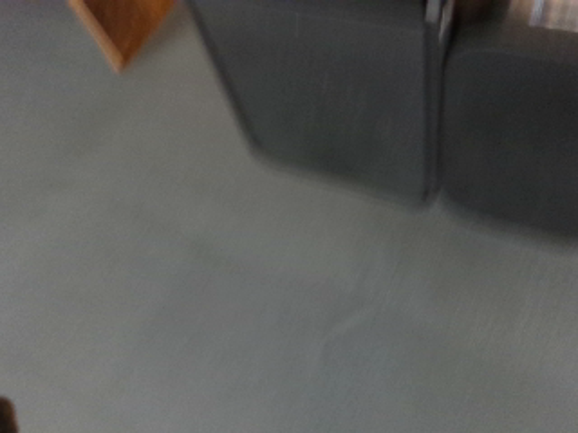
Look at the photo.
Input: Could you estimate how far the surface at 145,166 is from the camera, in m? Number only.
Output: 0.502
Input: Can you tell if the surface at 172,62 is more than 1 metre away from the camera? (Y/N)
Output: N.
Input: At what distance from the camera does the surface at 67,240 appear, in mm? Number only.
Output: 474
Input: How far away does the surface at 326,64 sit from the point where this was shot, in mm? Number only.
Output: 246
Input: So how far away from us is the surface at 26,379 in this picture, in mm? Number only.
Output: 409
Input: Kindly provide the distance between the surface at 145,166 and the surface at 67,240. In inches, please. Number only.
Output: 3.6
